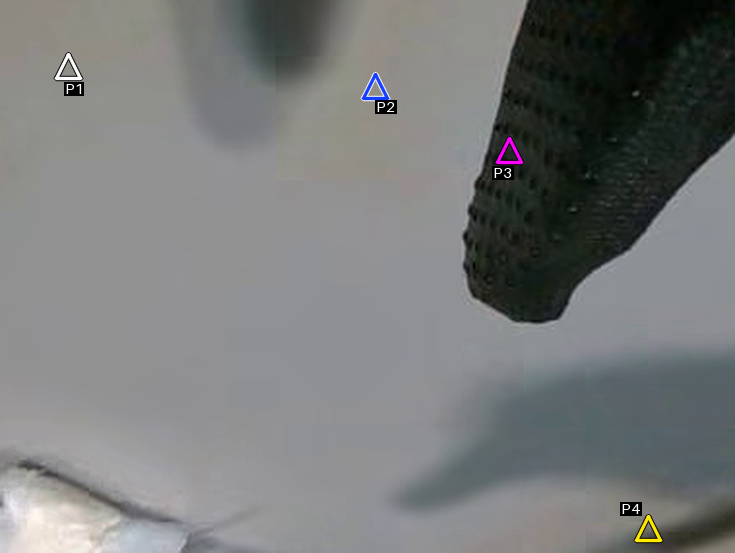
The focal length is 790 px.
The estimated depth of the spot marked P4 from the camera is 10.0 inches.
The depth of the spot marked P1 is 5.3 inches.
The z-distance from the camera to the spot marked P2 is 5.5 inches.
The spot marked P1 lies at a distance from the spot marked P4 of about 8.6 inches.
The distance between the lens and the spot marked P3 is 3.5 inches.
